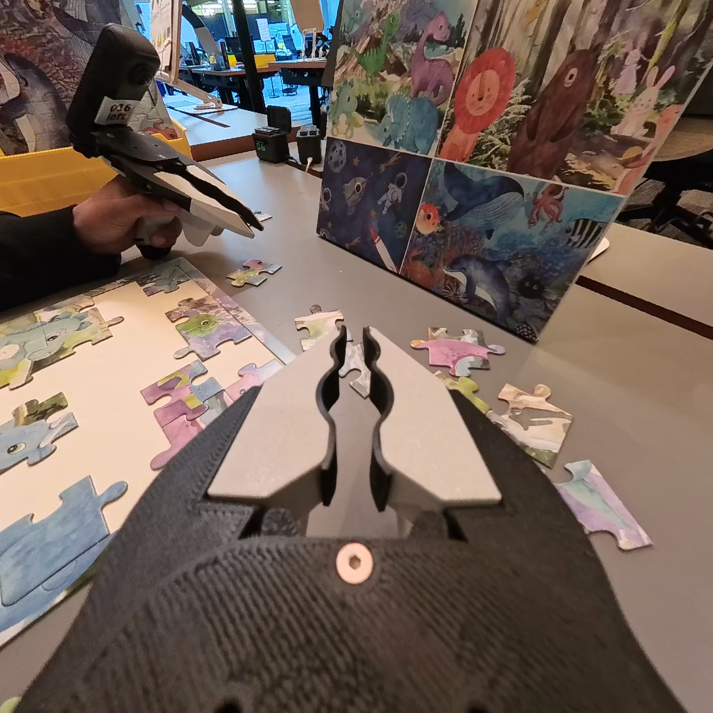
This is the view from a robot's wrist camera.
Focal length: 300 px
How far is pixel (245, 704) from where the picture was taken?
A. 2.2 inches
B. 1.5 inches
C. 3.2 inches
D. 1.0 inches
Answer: B
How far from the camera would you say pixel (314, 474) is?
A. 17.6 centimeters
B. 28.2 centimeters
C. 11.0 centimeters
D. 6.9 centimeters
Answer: D
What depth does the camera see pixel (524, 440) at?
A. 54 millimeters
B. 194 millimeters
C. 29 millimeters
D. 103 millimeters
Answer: B
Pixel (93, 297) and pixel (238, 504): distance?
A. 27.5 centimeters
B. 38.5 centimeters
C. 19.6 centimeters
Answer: B
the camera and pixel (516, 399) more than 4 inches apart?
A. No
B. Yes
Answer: B
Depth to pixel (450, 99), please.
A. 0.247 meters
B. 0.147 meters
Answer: A
